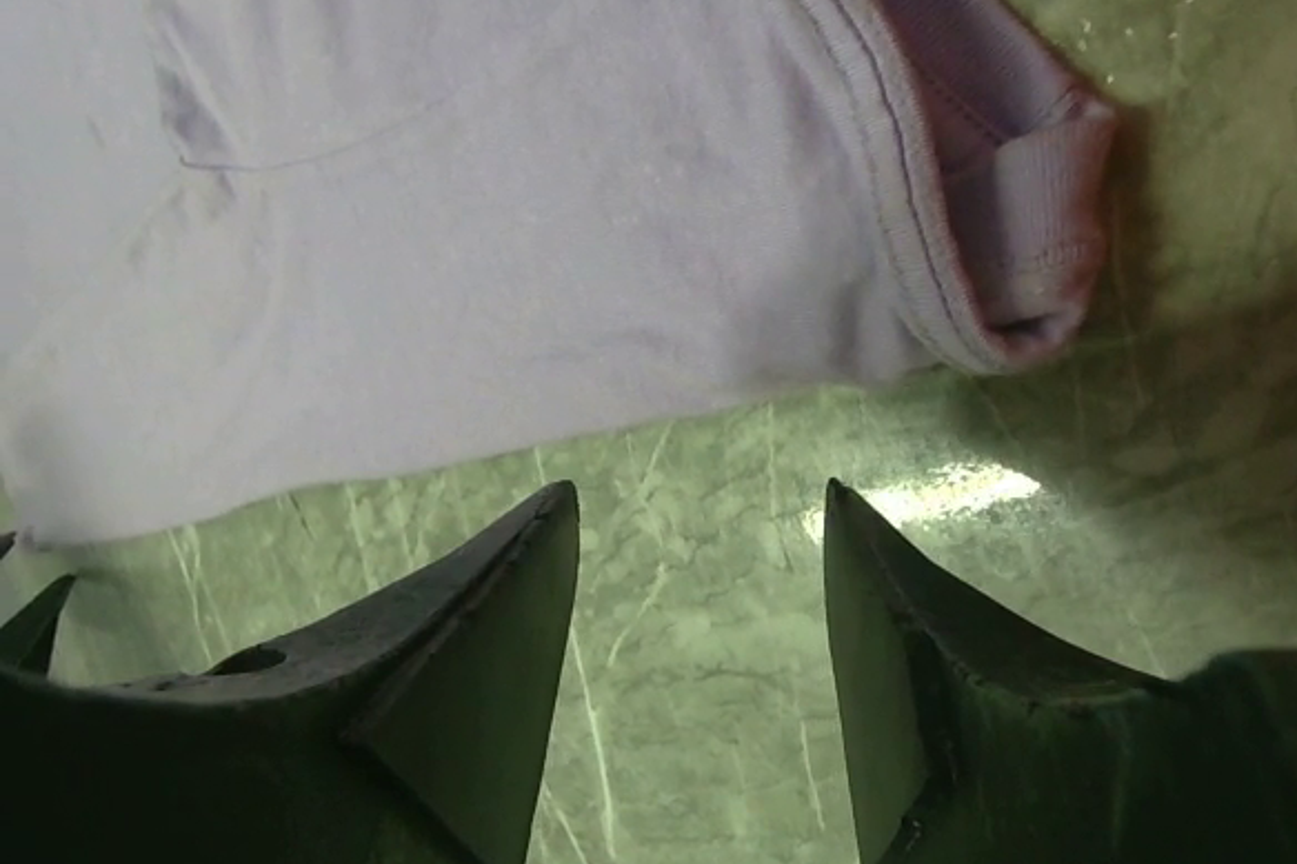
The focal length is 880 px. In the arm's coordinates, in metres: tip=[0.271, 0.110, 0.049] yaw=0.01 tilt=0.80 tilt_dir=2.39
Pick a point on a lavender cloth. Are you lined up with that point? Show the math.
Lavender cloth: pixel (525, 158)
Going straight down, the gripper lands at: (819, 434)
Offset right in the image ≈ -0.080 m
Offset up in the image ≈ 0.051 m
Image right, in the arm's axes = (cos(yaw), sin(yaw)) = (cos(0.01), sin(0.01)) = (1.000, 0.010)
Image up, in the arm's axes = (-sin(yaw), cos(yaw)) = (-0.010, 1.000)
Move = offset right × image right + offset up × image up = -0.080 × (1.000, 0.010) + 0.051 × (-0.010, 1.000) = (-0.081, 0.050) m
Target = tip + move = (0.271, 0.110) + (-0.081, 0.050) = (0.190, 0.160) m
Distance to move = √((-0.081)² + 0.050²) = 0.095 m
Lined up (within 0.02 m)? 0.095 ≥ 0.02, so no
